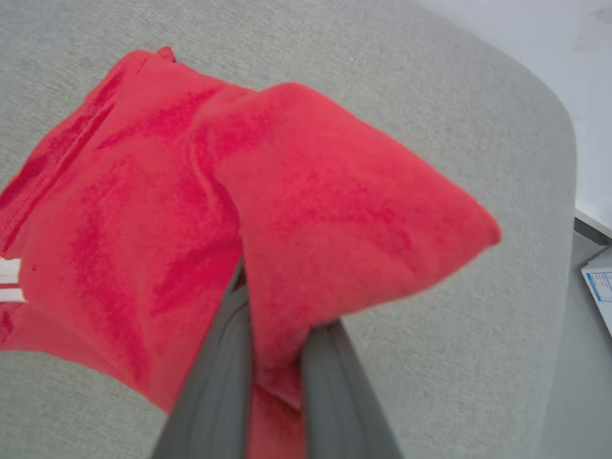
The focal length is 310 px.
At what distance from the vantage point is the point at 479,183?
10.21 inches

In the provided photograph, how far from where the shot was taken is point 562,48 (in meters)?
0.45

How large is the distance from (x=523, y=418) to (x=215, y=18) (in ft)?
1.19

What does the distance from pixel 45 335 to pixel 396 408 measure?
21.5 centimetres

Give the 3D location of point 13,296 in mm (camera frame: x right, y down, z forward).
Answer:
(-155, 36, 146)

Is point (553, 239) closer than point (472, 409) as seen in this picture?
No

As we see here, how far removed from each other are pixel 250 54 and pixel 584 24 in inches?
18.50

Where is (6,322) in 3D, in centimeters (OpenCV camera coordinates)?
(-16.3, 5.1, 14.9)

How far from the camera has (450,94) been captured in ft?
0.89

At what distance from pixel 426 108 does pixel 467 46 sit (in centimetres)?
9.1

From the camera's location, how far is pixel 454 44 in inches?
11.29

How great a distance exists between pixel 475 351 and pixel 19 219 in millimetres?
297

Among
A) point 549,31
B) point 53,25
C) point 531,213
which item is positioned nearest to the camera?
point 53,25

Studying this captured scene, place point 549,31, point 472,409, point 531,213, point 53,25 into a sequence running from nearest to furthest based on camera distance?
point 53,25
point 472,409
point 531,213
point 549,31

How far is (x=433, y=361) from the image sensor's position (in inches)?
8.71

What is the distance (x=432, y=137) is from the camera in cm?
25.4

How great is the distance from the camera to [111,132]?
155mm

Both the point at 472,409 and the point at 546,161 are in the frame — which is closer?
the point at 472,409

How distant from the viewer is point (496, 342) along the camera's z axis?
238 millimetres

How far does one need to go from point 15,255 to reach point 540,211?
0.37 m

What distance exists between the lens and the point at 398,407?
0.21m

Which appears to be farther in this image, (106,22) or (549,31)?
(549,31)

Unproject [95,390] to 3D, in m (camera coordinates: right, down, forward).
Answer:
(-0.119, 0.092, 0.163)
